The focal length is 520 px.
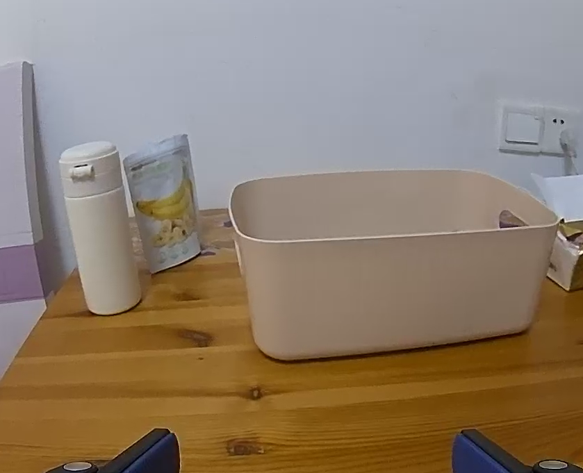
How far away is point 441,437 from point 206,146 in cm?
60.4

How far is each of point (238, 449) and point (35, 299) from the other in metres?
0.551

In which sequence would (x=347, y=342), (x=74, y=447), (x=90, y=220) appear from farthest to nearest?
1. (x=90, y=220)
2. (x=347, y=342)
3. (x=74, y=447)

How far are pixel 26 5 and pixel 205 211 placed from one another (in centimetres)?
46.3

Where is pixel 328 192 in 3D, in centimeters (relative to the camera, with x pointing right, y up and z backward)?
(4.0, 4.9, -56.6)

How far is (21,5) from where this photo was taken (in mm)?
694

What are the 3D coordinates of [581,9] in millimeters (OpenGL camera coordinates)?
(505, 429, -762)

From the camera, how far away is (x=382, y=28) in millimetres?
765

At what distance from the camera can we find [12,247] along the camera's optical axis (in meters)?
0.726

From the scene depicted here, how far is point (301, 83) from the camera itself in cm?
78.8

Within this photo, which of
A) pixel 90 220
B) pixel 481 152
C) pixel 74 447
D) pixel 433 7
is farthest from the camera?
pixel 481 152

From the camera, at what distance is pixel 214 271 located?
61.4 centimetres

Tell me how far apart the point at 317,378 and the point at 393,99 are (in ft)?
1.774

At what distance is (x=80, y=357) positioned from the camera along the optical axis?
17.72 inches

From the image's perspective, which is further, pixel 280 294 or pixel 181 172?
pixel 181 172

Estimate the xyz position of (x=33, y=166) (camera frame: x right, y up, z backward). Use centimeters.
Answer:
(-40.3, 12.1, -74.0)

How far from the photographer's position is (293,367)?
0.424 metres

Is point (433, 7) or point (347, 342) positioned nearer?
point (347, 342)

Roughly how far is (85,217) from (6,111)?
1.201 ft

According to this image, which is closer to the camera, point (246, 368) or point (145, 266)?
point (246, 368)

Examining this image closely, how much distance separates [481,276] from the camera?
15.89 inches

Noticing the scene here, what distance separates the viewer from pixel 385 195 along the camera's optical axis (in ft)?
1.885

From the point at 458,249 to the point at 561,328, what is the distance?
0.174 meters
